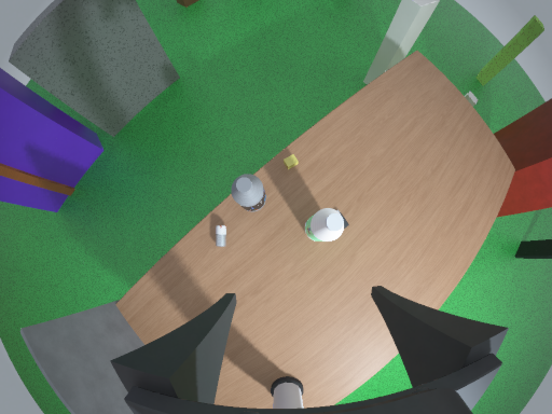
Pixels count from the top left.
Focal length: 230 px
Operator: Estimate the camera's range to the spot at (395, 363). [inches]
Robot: 44.5 inches
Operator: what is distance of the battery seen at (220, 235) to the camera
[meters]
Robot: 0.533 meters
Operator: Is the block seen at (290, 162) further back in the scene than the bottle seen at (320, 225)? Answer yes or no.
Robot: yes
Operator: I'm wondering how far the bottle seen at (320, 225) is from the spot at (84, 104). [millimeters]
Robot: 1580 millimeters
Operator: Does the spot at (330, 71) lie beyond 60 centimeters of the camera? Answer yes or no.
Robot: yes
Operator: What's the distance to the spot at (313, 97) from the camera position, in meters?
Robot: 1.405 meters
